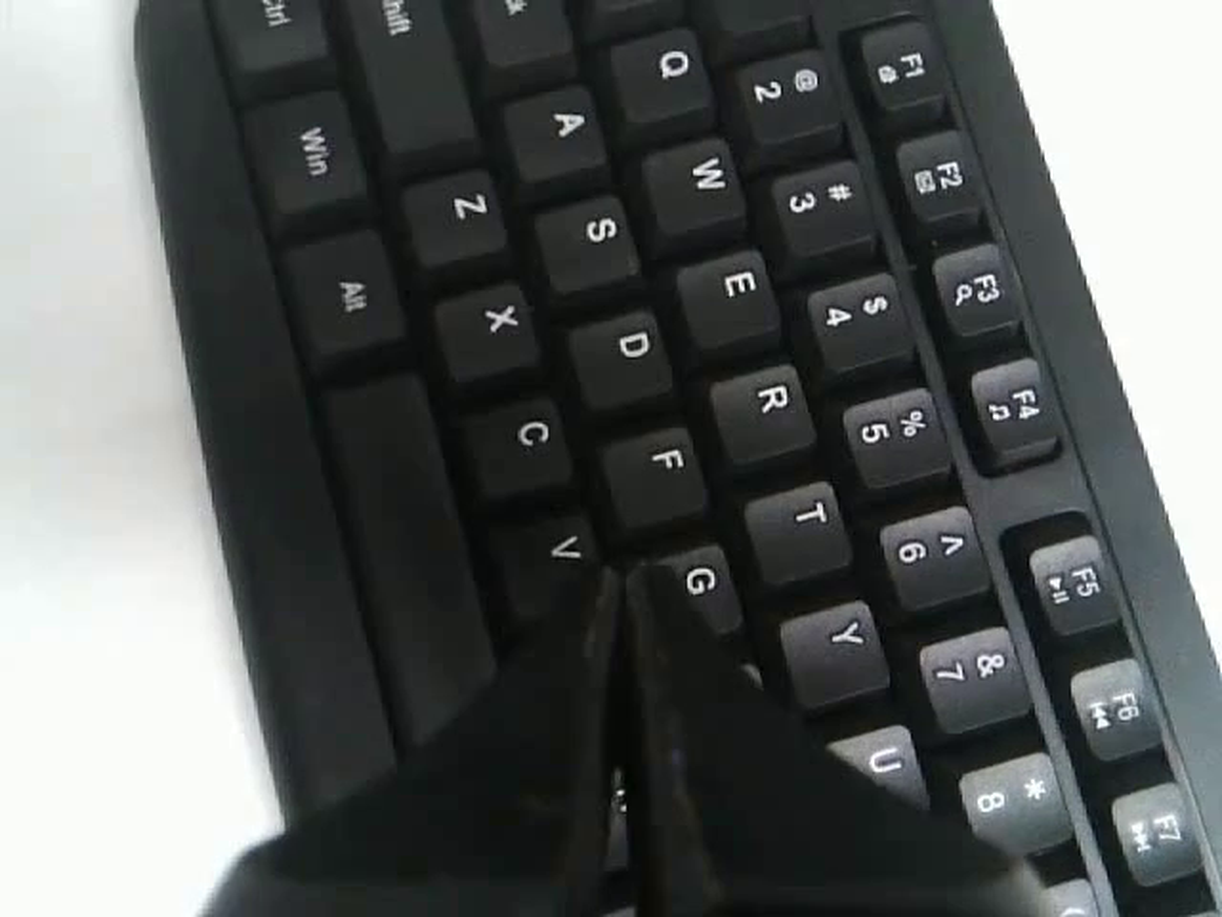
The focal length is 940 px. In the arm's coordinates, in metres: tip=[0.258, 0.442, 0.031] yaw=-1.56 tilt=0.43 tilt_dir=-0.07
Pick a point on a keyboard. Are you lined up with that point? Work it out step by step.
Keyboard: pixel (558, 287)
Going straight down, the gripper lands at: (611, 652)
Gap right in the picture ≈ -0.009 m
Gap up in the picture ≈ 0.056 m
Picture right, in the arm's axes = (cos(yaw), sin(yaw)) = (cos(-1.56), sin(-1.56)) = (0.011, -1.000)
Picture up, in the arm's axes = (-sin(yaw), cos(yaw)) = (1.000, 0.011)
Move = gap right × picture right + gap up × picture up = -0.009 × (0.011, -1.000) + 0.056 × (1.000, 0.011) = (0.056, 0.010) m
New position = tip + move = (0.258, 0.442) + (0.056, 0.010) = (0.314, 0.452) m
Distance to move = √(0.056² + 0.010²) = 0.057 m
Lined up (within 0.02 m)? 0.057 ≥ 0.02, so no
